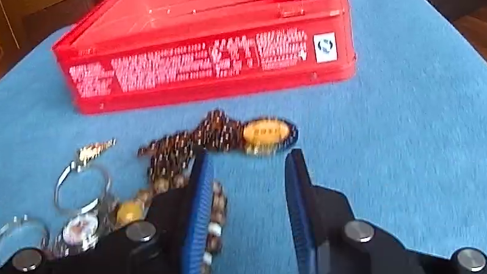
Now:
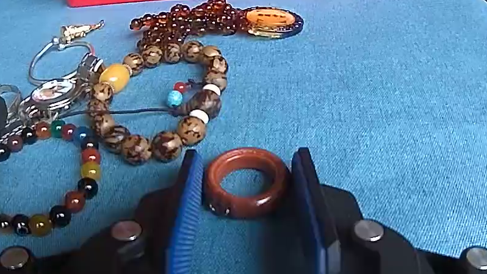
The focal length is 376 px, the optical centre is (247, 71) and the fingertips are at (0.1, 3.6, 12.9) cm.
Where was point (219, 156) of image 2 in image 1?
out of view
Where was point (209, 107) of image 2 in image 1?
[212, 248]
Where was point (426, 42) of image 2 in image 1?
[417, 140]
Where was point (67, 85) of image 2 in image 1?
[90, 220]
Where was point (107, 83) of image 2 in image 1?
[124, 220]
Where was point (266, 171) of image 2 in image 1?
out of view
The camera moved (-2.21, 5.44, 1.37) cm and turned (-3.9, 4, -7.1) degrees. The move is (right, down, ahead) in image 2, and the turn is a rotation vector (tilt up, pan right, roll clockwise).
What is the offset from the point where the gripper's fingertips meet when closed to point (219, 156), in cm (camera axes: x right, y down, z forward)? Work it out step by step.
In image 1: out of view, so can't triangulate
Depth by eye ~ 12.6 cm
Right of the camera = (x - centre x) * depth / focal length = (219 - 247) * 12.6 / 376 = -0.9 cm
Down from the camera = (y - centre y) * depth / focal length = (156 - 71) * 12.6 / 376 = 2.8 cm
From the fingertips = (right, down, depth) - fingertips = (-0.9, 2.8, 12.6) - (0.1, 3.6, 12.9) = (-1.0, -0.8, -0.3) cm
Between the fingers? yes
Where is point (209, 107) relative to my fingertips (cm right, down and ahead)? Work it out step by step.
In image 1: (212, 248)
Lens distortion: too large to triangulate
Depth by eye ~ 15.1 cm
Right of the camera = (x - centre x) * depth / focal length = (209 - 247) * 15.1 / 376 = -1.5 cm
Down from the camera = (y - centre y) * depth / focal length = (107 - 71) * 15.1 / 376 = 1.4 cm
From the fingertips = (right, down, depth) - fingertips = (-1.5, 1.4, 15.1) - (0.1, 3.6, 12.9) = (-1.6, -2.2, 2.2) cm
Between the fingers? no
